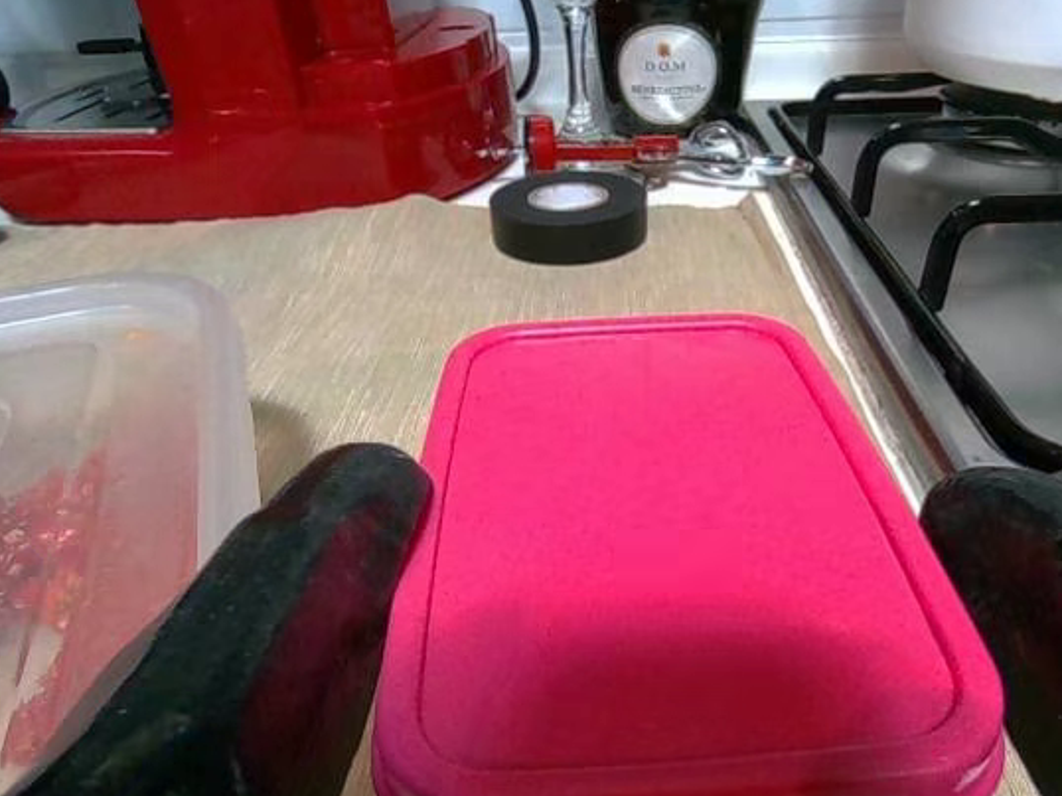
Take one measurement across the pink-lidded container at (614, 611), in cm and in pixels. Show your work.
Physical size ≈ 5.9 cm
Edges: (391, 611), (964, 611)
Size in pixels = 964 - 391 = 573 px
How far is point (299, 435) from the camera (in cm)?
22.8
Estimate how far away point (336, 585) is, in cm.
7.5
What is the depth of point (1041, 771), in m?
0.078
